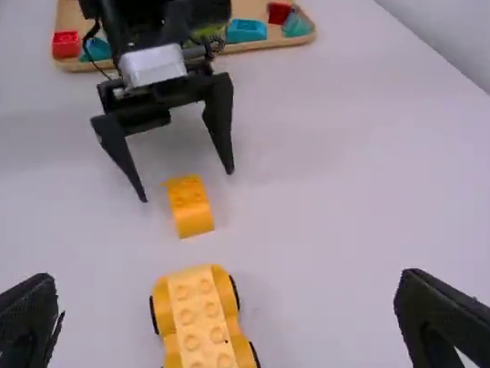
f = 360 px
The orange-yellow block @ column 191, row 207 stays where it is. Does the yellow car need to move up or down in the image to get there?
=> up
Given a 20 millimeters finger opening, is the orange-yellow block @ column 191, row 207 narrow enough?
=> no
